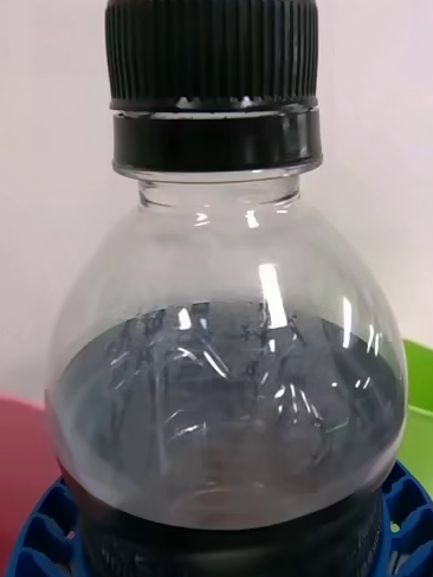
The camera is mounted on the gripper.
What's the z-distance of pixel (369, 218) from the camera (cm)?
48 cm
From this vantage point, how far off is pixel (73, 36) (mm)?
322 mm
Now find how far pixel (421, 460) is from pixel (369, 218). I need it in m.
0.24 m
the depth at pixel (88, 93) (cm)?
33 cm
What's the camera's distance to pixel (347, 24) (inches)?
15 in
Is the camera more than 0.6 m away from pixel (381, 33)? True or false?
false
